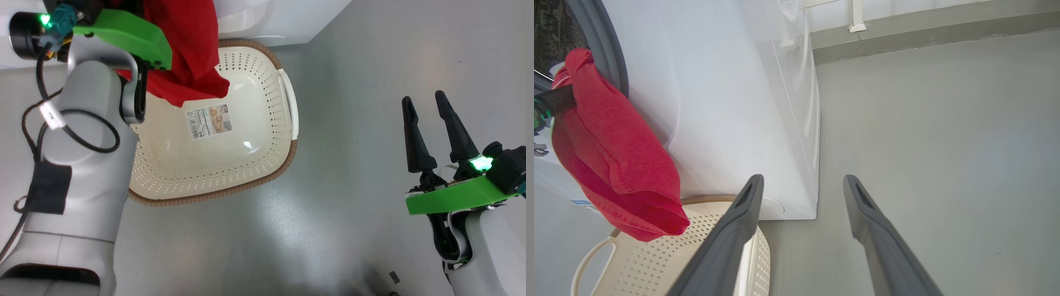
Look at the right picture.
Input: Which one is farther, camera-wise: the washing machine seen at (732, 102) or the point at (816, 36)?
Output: The point at (816, 36)
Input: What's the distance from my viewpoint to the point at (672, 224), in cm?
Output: 27.8 cm
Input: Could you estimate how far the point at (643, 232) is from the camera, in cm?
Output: 27.0 cm
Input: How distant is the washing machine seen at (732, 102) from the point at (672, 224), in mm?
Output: 193 mm
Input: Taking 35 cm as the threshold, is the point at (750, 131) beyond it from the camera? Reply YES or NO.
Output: NO
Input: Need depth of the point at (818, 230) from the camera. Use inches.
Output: 17.1 in
